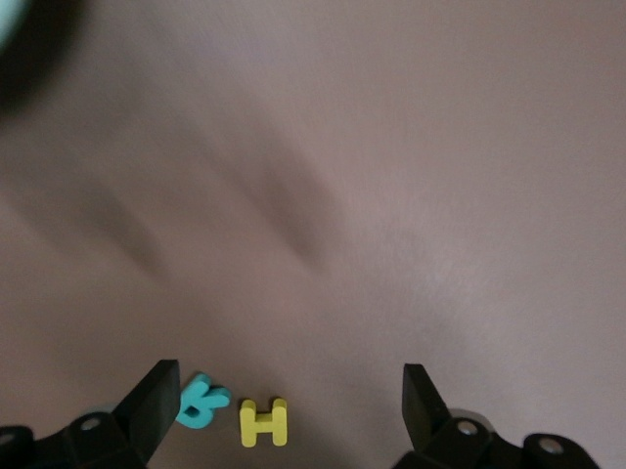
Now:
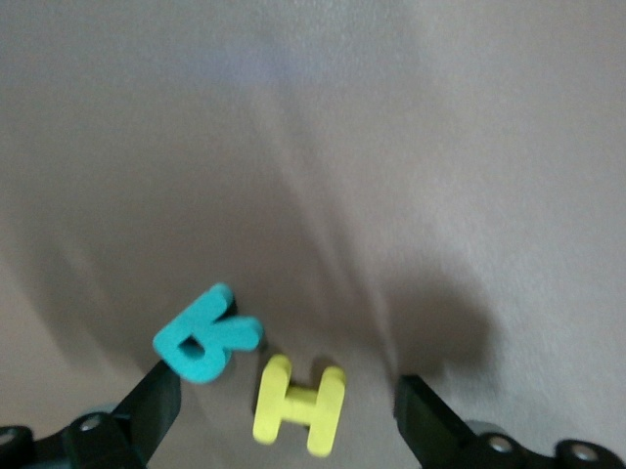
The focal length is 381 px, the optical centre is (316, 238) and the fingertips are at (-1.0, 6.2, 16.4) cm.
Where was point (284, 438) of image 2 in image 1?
[259, 442]
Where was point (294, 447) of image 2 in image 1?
[267, 445]
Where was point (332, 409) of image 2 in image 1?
[281, 421]
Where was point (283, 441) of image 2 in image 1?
[259, 443]
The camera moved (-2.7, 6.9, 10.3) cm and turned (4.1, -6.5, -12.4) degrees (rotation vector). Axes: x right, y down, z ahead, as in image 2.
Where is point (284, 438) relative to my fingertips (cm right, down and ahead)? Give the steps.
In image 1: (259, 442)
Lens distortion: small
Without the rotation = (259, 442) rotated by (-4.1, 6.5, 12.4) degrees = (255, 461)
Disparity in x = 255 - 284 = -29 px
Pixels from centre = 255 - 316 = -61 px
Depth = (focal length × move right - pixels from centre × move ahead) / disparity = (381 × (-2.7) - (-61) × 10.3) / (-29) = (-1028.7 - (-628.3)) / (-29) = -400.4 / (-29) = 13.8 cm
Right of the camera = (x - centre x) × depth / focal length = (284 - 316) × 13.8 / 381 = -1.2 cm
Down from the camera = (y - centre y) × depth / focal length = (438 - 238) × 13.8 / 381 = 7.2 cm
From the fingertips = (right, down, depth) - fingertips = (-1.2, 7.2, 13.8) - (-1.0, 6.2, 16.4) = (-0.2, 1.0, -2.6) cm
Between the fingers? maybe
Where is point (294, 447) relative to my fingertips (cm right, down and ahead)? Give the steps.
In image 1: (267, 445)
Lens distortion: small
Without the rotation = (267, 445) rotated by (-4.1, 6.5, 12.4) degrees = (262, 467)
Disparity in x = 262 - 294 = -32 px
Pixels from centre = 262 - 316 = -54 px
Depth = (focal length × move right - pixels from centre × move ahead) / disparity = (381 × (-2.7) - (-54) × 10.3) / (-32) = (-1028.7 - (-556.2)) / (-32) = -472.5 / (-32) = 14.8 cm
Right of the camera = (x - centre x) × depth / focal length = (294 - 316) × 14.8 / 381 = -0.9 cm
Down from the camera = (y - centre y) × depth / focal length = (447 - 238) × 14.8 / 381 = 8.1 cm
From the fingertips = (right, down, depth) - fingertips = (-0.9, 8.1, 14.8) - (-1.0, 6.2, 16.4) = (0.1, 1.9, -1.6) cm
Between the fingers? no
